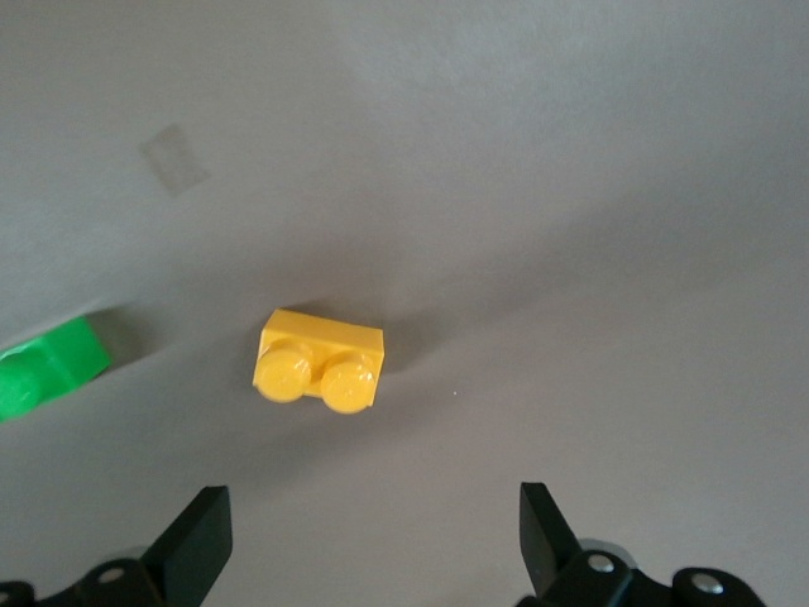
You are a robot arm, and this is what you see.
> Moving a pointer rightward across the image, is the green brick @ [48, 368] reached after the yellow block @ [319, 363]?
no
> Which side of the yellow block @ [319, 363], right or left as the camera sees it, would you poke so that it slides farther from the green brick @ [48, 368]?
left
